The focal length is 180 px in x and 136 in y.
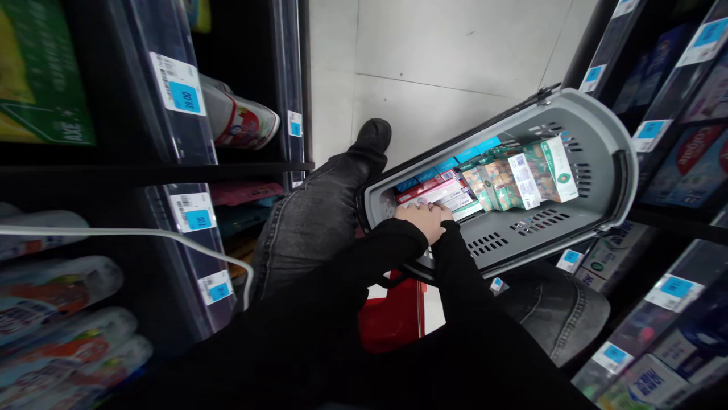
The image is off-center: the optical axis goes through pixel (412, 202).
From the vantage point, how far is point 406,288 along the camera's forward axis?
0.42 meters

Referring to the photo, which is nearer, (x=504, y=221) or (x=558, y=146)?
(x=558, y=146)

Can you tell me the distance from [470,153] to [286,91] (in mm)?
515

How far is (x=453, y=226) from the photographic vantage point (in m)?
0.42

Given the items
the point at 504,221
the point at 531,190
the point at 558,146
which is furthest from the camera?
the point at 504,221

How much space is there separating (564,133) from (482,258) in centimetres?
39.3

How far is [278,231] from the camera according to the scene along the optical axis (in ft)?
0.66

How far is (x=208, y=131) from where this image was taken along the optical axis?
280 mm

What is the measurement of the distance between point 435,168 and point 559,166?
0.886 feet

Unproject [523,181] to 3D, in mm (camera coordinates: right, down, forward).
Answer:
(281, -72, 463)

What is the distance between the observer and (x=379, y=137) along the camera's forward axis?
0.56 m

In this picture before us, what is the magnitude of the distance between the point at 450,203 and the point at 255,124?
1.806 ft

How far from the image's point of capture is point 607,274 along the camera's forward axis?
1.435ft

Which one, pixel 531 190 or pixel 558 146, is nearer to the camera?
pixel 558 146

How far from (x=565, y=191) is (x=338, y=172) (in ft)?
1.63

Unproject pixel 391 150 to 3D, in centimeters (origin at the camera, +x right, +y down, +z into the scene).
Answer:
(-7.3, -24.3, 63.3)

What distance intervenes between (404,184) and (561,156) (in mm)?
358

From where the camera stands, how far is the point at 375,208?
0.34 meters

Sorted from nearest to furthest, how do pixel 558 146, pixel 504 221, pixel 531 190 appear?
pixel 558 146 → pixel 531 190 → pixel 504 221

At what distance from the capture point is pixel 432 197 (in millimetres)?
503

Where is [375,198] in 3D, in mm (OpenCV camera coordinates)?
(-69, -13, 332)

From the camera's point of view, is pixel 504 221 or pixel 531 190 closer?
pixel 531 190

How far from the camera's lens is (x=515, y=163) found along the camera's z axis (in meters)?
0.44
